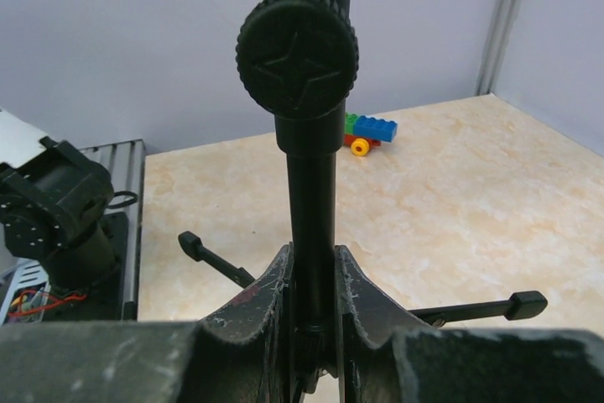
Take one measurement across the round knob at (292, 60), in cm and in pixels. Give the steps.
Actual size ≈ 2.6 cm
Endpoints: (236, 60), (357, 60)
Apparent size = 357 - 236 = 121 px
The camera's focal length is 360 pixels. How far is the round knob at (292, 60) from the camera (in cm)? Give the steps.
Depth = focal length × actual size / apparent size = 360 × 2.6 / 121 = 7.7 cm
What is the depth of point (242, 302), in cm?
9.0
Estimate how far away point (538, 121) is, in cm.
68.1
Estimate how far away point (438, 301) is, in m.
0.377
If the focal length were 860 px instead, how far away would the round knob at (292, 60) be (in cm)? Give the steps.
Depth = focal length × actual size / apparent size = 860 × 2.6 / 121 = 18.5 cm
